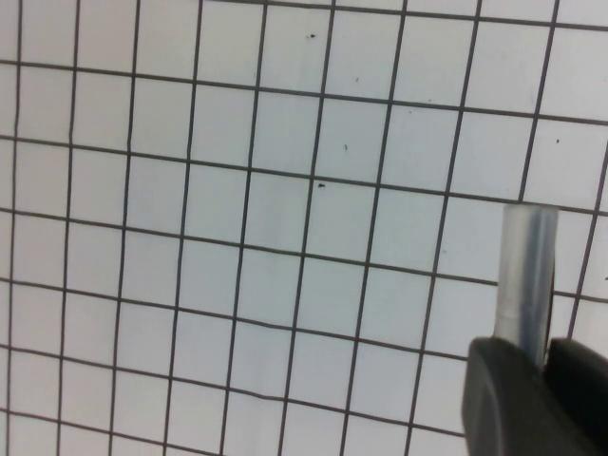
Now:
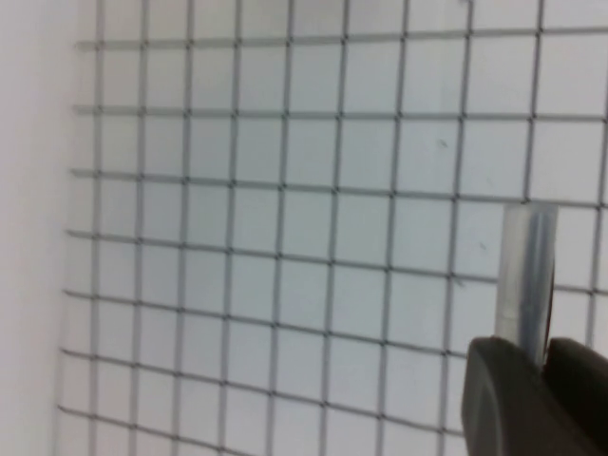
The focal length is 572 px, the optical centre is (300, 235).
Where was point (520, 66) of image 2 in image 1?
out of view
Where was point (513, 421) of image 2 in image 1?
on the gripper
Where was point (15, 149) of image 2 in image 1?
out of view
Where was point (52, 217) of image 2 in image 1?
out of view
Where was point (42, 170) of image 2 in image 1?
out of view
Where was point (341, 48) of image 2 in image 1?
out of view
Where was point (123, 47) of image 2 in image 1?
out of view
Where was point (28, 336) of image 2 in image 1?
out of view
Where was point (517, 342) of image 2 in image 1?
on the gripper
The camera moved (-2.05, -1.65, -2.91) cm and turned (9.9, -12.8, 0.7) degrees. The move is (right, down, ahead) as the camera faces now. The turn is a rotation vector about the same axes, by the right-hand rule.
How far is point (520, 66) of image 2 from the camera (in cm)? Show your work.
In image 1: out of view, so can't triangulate
Estimated depth: about 38.4 cm
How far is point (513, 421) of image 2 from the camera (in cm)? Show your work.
In image 1: it moves with the camera, so can't triangulate
Estimated depth: about 8.0 cm
